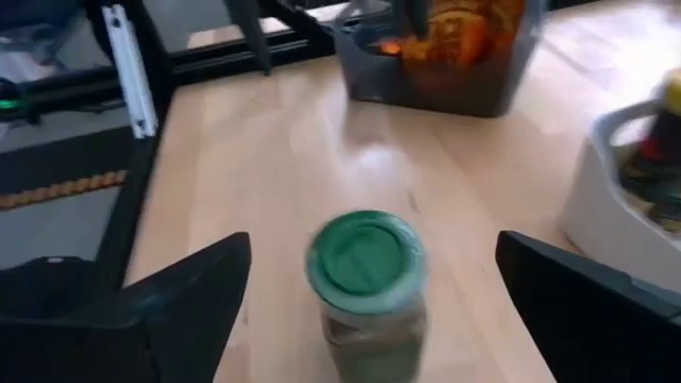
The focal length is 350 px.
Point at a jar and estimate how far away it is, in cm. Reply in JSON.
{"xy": [365, 254], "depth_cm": 12.9}
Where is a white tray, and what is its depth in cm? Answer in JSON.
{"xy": [609, 229], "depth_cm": 19.9}
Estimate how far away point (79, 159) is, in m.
0.382
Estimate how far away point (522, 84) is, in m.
0.385
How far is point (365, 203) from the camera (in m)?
0.292
